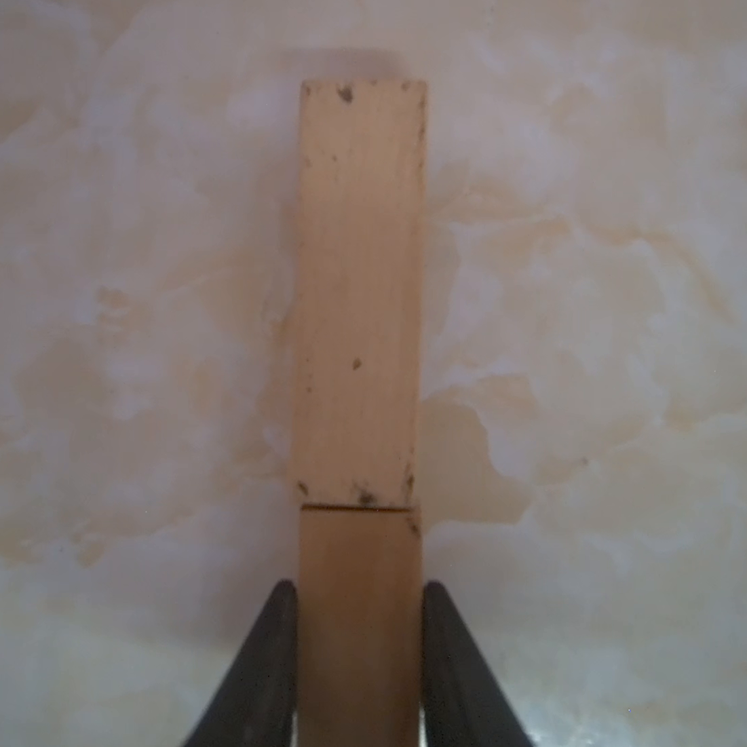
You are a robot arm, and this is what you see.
| finger-to-plain wooden block at pixel (360, 612) gap (m) | 0.017 |
